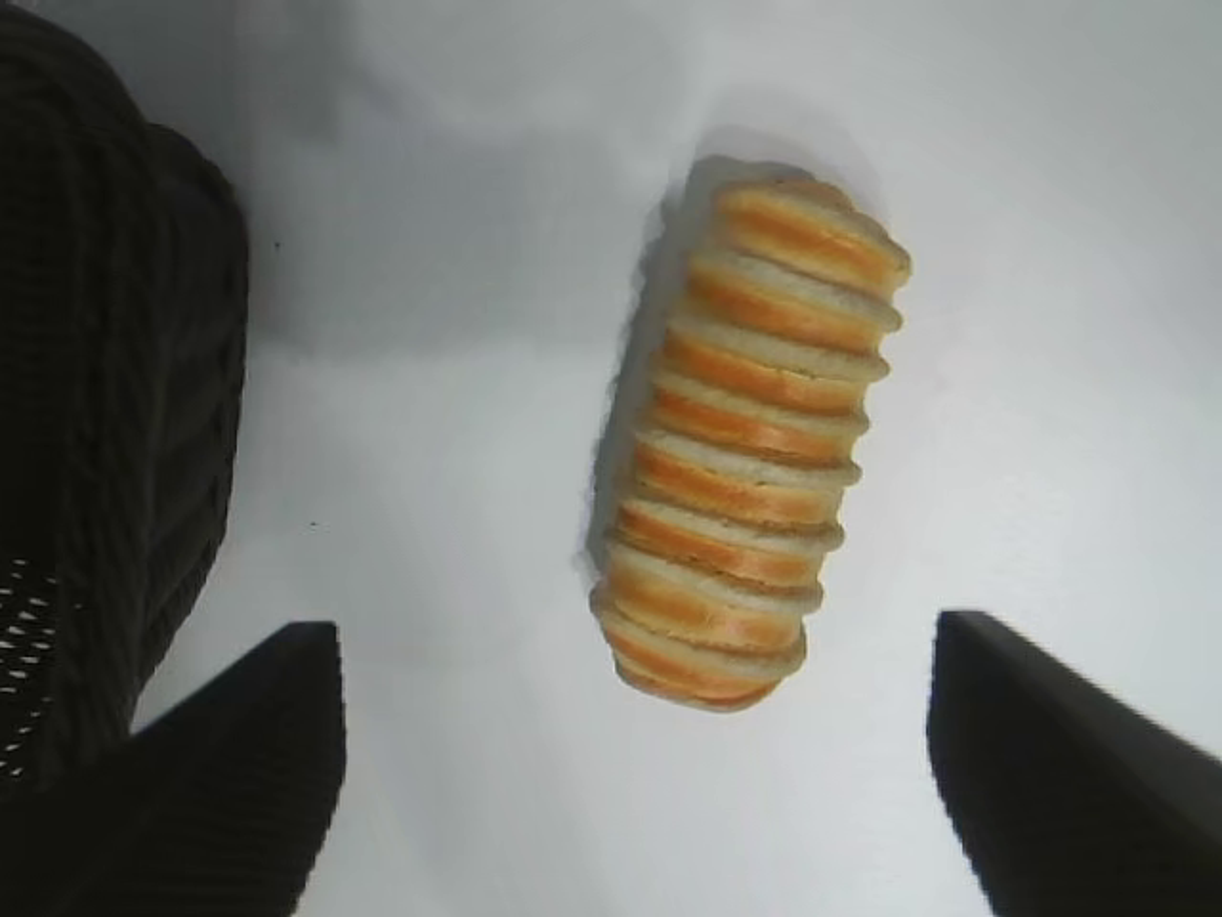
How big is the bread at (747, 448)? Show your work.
Actual size ≈ 15.1 cm
Edges: (678, 702), (820, 184)
Size in pixels = √((820 − 678)² + (702 − 184)²) = 537 px
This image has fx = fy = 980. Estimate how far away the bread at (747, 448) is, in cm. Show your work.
Depth = focal length × actual size ÷ size in pixels = 980 × 15.1 ÷ 537 = 27.6 cm
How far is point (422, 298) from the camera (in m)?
0.302
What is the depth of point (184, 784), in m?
0.083
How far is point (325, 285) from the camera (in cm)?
30.2
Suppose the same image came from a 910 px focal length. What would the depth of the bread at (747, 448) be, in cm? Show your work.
Depth = focal length × actual size ÷ size in pixels = 910 × 15.1 ÷ 537 = 25.6 cm
